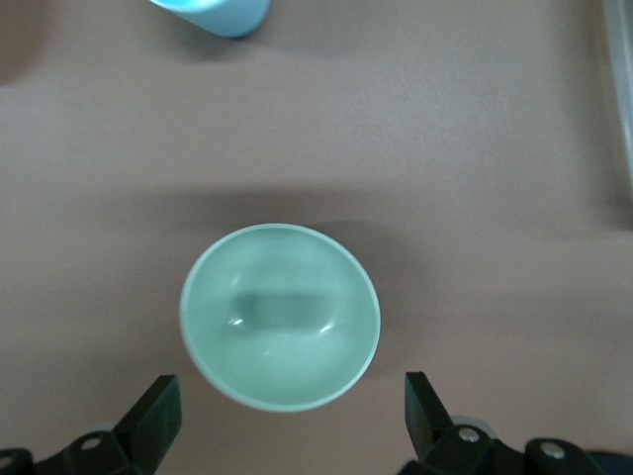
Question: Camera view: the green bowl at pixel (279, 315) left or right of the gripper?
Answer: left

Question: Robot, how far forward along the tool axis is the green bowl at pixel (279, 315) from your fingertips?
Answer: 0.141 m

